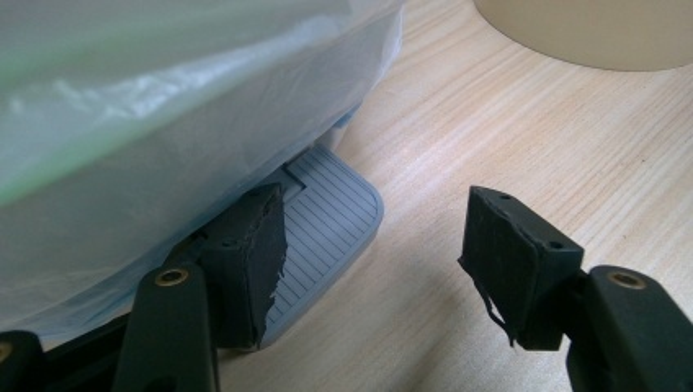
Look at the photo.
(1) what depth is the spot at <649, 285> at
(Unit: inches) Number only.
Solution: 2.4
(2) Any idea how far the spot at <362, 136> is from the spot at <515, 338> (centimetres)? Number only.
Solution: 9.9
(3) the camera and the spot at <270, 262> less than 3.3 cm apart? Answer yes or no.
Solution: No
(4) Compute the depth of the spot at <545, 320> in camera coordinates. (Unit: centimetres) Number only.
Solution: 7.0
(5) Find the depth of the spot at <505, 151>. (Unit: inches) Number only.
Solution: 5.8
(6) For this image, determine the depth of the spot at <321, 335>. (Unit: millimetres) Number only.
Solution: 105
